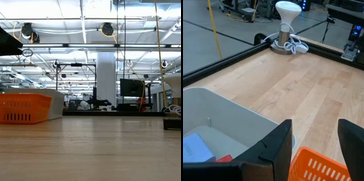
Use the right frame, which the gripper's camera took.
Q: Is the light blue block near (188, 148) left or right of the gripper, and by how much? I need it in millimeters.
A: left by 168
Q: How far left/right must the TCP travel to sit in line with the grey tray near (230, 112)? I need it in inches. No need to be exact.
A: left by 5
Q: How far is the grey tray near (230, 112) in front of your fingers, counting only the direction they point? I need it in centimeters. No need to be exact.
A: 15
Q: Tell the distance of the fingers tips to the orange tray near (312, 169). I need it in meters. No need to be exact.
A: 0.16
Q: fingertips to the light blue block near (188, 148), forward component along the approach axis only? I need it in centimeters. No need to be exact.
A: 10
